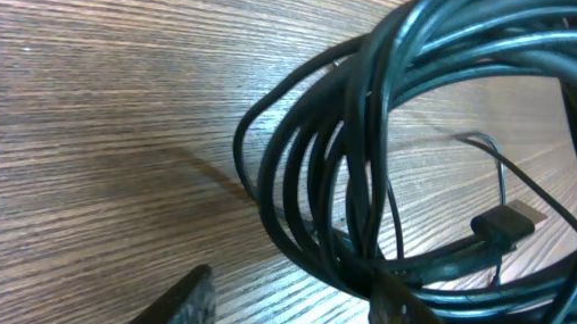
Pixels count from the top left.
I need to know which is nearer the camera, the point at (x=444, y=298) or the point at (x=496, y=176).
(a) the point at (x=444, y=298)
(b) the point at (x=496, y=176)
a

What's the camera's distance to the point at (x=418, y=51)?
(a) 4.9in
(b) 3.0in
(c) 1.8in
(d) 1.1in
b

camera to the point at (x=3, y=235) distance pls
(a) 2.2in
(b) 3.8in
b

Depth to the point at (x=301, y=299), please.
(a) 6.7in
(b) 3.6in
a

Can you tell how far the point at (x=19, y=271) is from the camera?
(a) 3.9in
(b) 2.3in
a

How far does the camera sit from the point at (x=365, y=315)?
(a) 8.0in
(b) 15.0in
a

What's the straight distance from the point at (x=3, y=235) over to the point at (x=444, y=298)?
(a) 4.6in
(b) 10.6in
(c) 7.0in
a

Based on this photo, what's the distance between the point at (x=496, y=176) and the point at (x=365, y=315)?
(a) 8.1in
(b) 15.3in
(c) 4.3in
a

